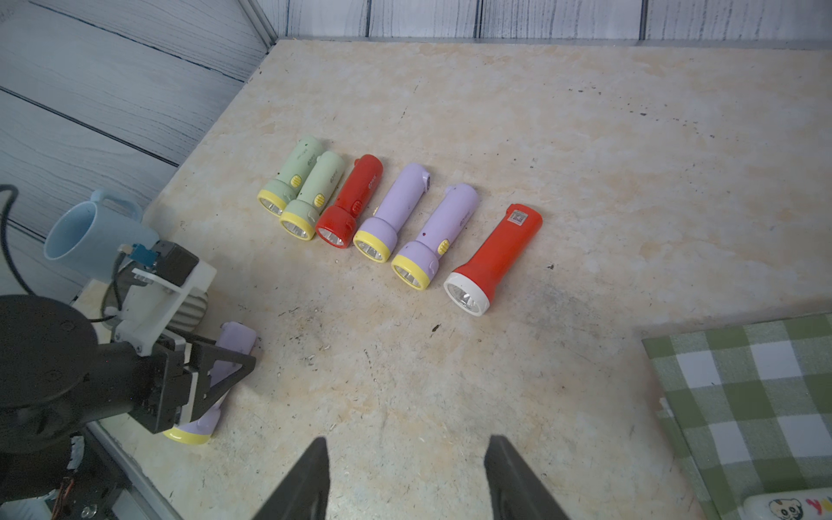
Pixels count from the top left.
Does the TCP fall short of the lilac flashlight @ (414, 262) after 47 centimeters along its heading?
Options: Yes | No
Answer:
No
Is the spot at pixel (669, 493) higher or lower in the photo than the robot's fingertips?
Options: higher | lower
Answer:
lower
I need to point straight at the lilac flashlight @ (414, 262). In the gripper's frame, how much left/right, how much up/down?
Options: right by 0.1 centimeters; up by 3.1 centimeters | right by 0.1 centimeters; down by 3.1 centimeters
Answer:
right by 0.1 centimeters; down by 3.1 centimeters
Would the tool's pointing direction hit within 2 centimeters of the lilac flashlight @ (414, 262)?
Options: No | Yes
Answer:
No
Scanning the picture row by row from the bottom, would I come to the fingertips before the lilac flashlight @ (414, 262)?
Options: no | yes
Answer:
yes
